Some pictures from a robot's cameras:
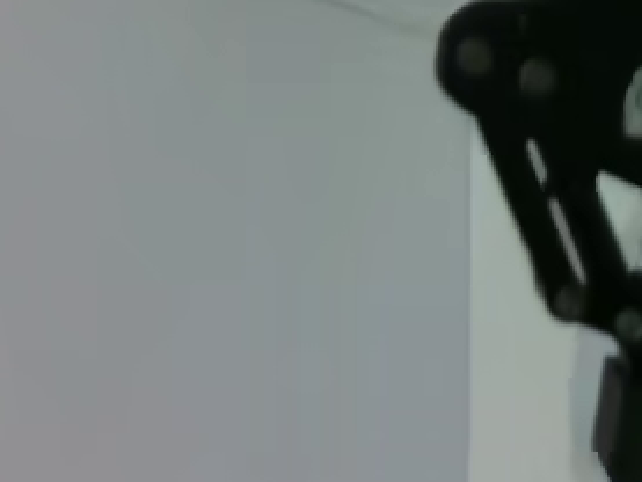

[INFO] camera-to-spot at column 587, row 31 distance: 147 mm
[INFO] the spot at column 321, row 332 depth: 655 mm
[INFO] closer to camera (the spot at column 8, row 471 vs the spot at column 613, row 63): the spot at column 613, row 63
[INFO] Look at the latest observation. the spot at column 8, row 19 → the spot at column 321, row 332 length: 239 mm
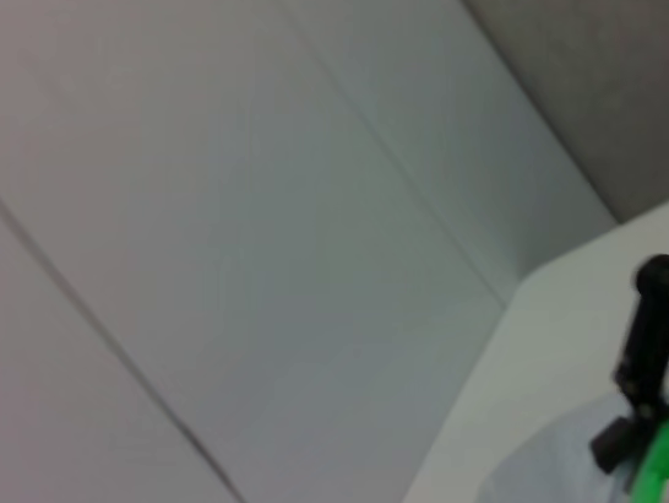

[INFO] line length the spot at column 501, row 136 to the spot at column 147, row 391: 662 mm
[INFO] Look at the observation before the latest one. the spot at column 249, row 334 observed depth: 642 mm
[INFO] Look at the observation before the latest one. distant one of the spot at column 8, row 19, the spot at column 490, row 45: the spot at column 8, row 19
